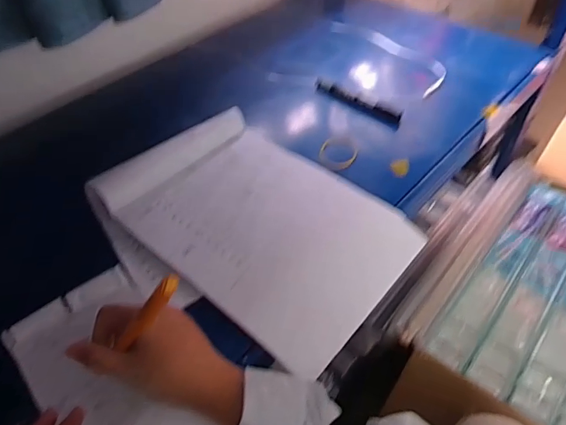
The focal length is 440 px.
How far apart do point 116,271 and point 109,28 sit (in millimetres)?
397

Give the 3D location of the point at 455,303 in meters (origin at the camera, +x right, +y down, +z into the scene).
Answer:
(0.279, 0.148, 0.709)

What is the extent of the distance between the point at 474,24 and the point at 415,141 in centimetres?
140.9

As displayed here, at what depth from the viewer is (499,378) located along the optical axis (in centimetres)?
63.4

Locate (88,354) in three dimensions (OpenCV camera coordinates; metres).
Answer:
(-0.159, 0.116, 0.359)

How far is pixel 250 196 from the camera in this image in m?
0.52

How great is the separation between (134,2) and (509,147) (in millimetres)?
759

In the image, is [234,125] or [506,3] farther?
[506,3]

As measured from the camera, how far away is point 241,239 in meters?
0.47

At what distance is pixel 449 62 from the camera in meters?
0.70

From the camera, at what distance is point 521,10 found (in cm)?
169.3

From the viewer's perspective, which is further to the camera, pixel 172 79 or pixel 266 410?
pixel 172 79

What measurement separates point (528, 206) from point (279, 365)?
669 mm

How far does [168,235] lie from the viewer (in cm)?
47.9

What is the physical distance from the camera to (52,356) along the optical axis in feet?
1.32

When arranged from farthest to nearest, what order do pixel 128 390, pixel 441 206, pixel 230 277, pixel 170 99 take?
pixel 441 206 > pixel 170 99 > pixel 230 277 > pixel 128 390

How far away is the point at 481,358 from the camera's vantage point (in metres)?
0.65

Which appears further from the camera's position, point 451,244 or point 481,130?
point 451,244

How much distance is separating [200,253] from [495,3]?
173.0cm

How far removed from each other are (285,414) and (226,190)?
10.98 inches

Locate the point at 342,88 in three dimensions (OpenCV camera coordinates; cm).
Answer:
(8.8, -18.3, 64.8)

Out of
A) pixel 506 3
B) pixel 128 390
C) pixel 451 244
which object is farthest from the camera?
pixel 506 3

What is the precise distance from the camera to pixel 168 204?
1.670 ft
